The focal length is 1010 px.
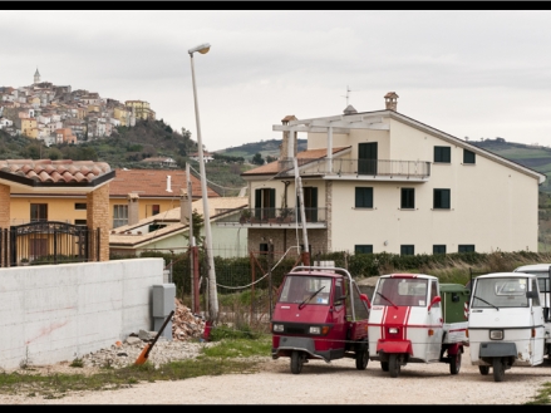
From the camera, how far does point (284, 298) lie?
2037cm

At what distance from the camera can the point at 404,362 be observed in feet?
63.5

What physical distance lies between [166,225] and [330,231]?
44.9ft

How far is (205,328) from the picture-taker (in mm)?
25607

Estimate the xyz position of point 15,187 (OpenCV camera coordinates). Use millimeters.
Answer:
(-5710, -414, 21933)

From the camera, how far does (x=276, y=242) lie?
61.2 m

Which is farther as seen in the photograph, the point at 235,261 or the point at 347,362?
the point at 235,261

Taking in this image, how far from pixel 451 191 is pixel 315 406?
5059 centimetres

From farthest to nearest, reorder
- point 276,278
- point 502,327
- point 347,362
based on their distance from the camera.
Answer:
point 276,278 > point 347,362 > point 502,327

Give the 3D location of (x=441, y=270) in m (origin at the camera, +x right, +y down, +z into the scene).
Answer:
(7.63, 2.95, 46.65)

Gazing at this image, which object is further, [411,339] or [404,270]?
[404,270]

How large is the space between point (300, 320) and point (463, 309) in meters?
3.97

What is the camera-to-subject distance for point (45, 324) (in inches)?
787

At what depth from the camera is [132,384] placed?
1722 cm

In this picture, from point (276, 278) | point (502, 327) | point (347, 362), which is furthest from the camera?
point (276, 278)

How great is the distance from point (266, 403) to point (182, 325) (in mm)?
11881

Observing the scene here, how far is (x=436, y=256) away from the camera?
2235 inches

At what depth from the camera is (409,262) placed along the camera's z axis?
177ft

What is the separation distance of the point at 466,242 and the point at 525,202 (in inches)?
207

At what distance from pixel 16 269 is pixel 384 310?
7.09 metres

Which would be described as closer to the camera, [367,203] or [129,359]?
[129,359]

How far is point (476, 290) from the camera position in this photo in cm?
1921

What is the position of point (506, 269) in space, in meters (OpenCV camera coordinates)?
(11.22, 3.05, 49.27)
